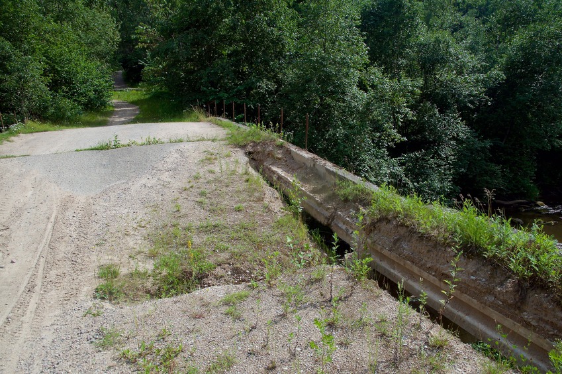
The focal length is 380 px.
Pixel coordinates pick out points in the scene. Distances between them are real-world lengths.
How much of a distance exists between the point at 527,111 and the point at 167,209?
610 inches

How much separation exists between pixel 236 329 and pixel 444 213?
299 cm

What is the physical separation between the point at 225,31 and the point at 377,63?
6.95 metres

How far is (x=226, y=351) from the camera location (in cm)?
346

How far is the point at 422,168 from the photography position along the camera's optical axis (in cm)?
1347

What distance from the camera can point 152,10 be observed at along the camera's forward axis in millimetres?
31406

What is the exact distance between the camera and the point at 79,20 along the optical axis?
83.1 ft

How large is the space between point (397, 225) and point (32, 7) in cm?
1812

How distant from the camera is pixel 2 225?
5.66 meters

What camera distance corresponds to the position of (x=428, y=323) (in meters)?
3.87

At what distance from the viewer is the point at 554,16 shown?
16062 millimetres

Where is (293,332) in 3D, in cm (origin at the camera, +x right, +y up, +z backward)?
(12, -141, -371)

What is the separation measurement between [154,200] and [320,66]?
280 inches

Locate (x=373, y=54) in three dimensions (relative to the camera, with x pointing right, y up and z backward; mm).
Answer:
(4205, 6066, -17531)

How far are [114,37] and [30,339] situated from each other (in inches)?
1249

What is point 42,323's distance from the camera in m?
3.90

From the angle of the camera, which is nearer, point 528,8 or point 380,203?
point 380,203

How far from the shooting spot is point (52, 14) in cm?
2359

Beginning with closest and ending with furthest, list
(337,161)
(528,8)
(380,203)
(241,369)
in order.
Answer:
(241,369), (380,203), (337,161), (528,8)

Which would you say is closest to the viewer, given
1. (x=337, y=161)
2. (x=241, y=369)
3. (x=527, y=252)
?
(x=241, y=369)

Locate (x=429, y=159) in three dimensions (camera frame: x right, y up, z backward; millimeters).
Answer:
(5263, 971, -13555)

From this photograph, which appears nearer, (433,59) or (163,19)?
(433,59)

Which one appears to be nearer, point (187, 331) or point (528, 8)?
point (187, 331)
